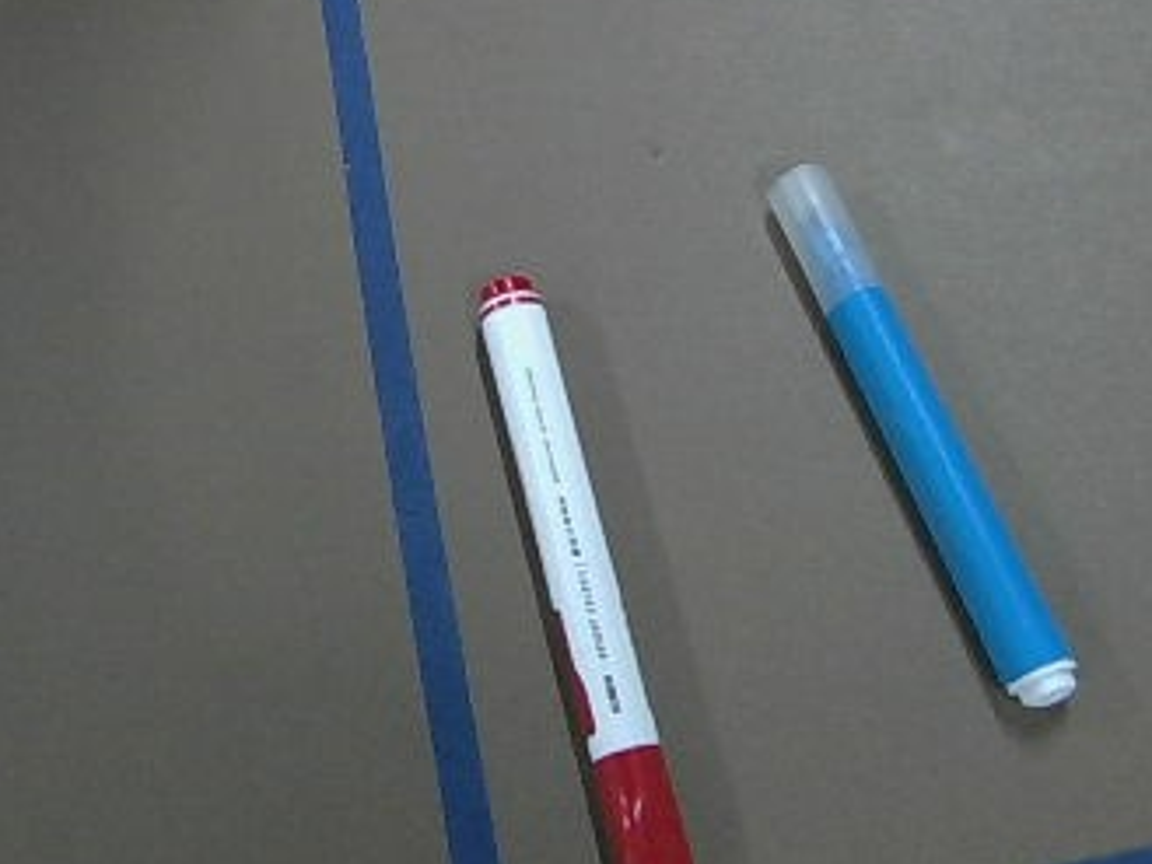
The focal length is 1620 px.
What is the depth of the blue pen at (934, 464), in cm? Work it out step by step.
Real span ≈ 13.9 cm
Opposite edges: (788, 172), (1054, 703)
Span in pixels = √((1054 − 788)² + (703 − 172)²) = 594 px
Distance = focal length × real span ÷ span in pixels = 1620 × 13.9 ÷ 594 = 37.9 cm
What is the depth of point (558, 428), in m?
0.380
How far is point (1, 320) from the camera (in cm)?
42.0
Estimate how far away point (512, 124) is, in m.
0.426
